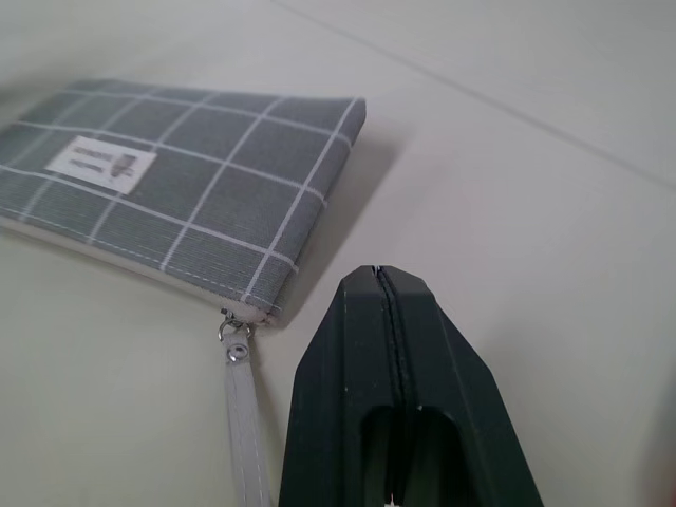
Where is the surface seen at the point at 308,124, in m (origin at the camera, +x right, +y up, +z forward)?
(-0.011, 0.062, 0.200)

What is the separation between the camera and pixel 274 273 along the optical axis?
0.16 metres

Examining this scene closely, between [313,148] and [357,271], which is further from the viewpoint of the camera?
[313,148]

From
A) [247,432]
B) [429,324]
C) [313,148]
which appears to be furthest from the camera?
[313,148]

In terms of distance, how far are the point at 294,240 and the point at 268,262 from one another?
1.4cm

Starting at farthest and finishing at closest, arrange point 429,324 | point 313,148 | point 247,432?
point 313,148, point 247,432, point 429,324

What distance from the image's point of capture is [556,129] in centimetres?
23.2

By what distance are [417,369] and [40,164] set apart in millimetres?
216

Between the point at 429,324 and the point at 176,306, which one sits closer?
the point at 429,324

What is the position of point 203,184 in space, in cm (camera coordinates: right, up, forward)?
(-5.6, 3.0, 18.2)

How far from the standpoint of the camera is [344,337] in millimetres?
66

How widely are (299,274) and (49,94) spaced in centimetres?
20.6

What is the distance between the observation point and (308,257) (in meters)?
0.18

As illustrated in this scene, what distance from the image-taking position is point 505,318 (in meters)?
0.16

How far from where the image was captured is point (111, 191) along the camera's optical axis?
18.3cm

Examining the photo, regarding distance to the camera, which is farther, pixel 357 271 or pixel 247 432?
pixel 247 432

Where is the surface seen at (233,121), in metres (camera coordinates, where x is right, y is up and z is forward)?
(-0.048, 0.065, 0.206)

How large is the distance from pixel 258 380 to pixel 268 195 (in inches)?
2.94

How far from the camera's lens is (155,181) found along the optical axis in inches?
7.29

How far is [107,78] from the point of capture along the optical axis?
27.0 cm

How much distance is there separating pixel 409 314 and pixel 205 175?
141 millimetres

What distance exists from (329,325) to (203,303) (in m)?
0.11

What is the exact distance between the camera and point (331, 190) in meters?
0.19
